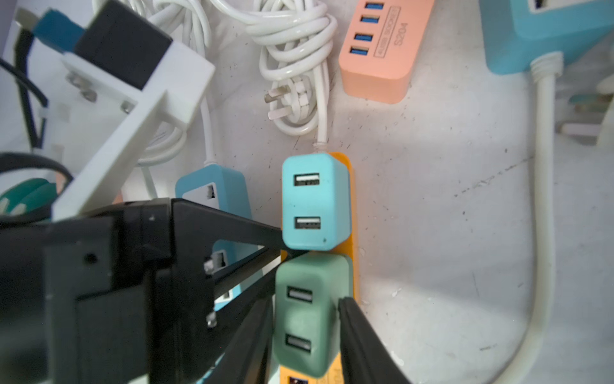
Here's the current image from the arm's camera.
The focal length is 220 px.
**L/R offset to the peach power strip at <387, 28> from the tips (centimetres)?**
Roughly 5.4 centimetres right for the peach power strip at <387, 28>.

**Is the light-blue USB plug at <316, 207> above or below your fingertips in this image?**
The light-blue USB plug at <316, 207> appears above the fingertips in the image.

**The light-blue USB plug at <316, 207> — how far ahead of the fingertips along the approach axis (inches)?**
It's 0.8 inches.

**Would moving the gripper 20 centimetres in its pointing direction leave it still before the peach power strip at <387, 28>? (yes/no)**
No.

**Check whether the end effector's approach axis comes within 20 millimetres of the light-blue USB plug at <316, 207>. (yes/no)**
No.

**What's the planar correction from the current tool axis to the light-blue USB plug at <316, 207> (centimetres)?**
The sideways and vertical offset from the gripper's axis to the light-blue USB plug at <316, 207> is 0.5 centimetres right and 3.8 centimetres up.

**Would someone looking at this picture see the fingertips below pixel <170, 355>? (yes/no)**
No.

